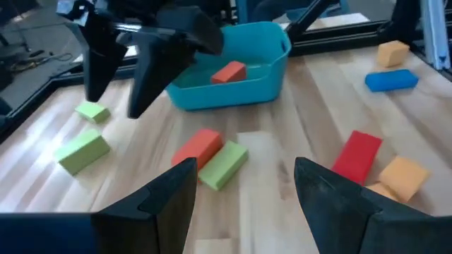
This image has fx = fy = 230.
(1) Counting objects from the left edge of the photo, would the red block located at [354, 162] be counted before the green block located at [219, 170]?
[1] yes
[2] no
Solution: 2
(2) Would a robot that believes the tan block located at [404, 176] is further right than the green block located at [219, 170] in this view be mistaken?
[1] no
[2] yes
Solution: 1
